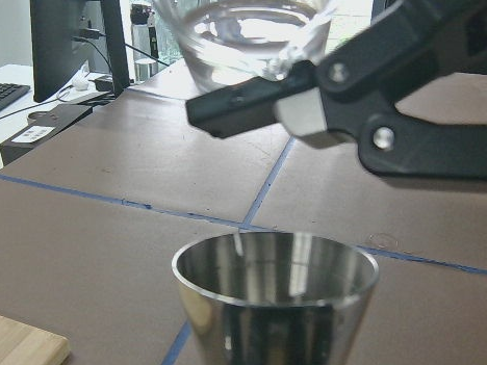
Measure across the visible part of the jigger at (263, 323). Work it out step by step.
Real span: about 6.7 cm
Opposite edges: (190, 323), (358, 323)
Span in the image = 358 - 190 = 168 px
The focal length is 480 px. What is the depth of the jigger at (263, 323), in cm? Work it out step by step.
Depth = focal length * real span / span in the image = 480 * 6.7 / 168 = 19.1 cm
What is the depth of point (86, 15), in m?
1.114
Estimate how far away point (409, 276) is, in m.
0.525
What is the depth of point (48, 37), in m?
0.899
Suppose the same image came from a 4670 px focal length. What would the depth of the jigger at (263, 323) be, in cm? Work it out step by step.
Depth = focal length * real span / span in the image = 4670 * 6.7 / 168 = 186.2 cm
